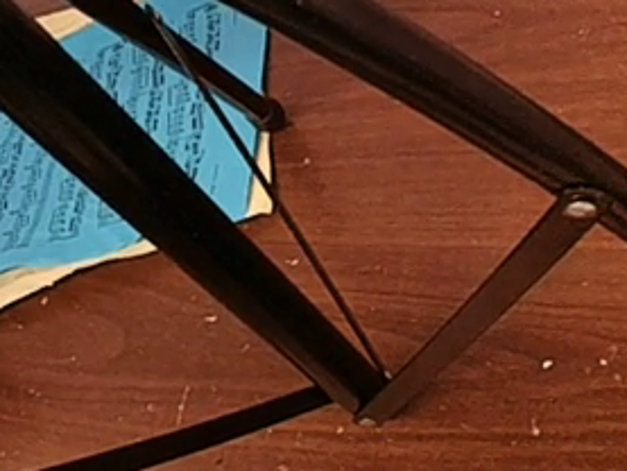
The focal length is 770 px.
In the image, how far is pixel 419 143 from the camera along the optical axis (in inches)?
14.25

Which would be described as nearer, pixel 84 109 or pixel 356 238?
pixel 84 109

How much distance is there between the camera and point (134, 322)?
1.257 feet

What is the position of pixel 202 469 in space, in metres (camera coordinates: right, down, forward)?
(-0.046, 0.101, 0.319)

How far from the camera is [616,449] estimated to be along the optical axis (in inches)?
9.87

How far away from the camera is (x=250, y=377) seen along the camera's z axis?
13.18 inches

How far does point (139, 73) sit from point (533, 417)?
349 millimetres

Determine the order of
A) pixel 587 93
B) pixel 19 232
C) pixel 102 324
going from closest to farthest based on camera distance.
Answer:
pixel 587 93 < pixel 102 324 < pixel 19 232

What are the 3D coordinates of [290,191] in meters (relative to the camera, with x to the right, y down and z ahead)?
(-0.011, -0.022, 0.382)

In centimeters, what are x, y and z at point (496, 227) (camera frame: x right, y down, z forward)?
(7.8, -0.3, 32.0)

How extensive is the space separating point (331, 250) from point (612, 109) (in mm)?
142

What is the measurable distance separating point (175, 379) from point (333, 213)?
0.108m

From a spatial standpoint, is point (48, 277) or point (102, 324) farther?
point (48, 277)

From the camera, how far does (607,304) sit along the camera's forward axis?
28.0 centimetres

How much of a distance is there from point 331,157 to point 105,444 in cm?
17.9

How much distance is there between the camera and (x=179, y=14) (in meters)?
0.508

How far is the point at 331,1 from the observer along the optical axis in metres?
0.118

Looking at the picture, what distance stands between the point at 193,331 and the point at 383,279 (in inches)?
3.80

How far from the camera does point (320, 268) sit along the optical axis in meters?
0.348

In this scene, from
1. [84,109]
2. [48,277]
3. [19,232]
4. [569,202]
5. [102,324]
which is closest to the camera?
[84,109]

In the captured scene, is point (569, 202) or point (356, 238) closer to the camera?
point (569, 202)

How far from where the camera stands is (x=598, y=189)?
14.6 cm

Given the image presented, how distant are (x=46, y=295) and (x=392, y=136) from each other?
21.7cm
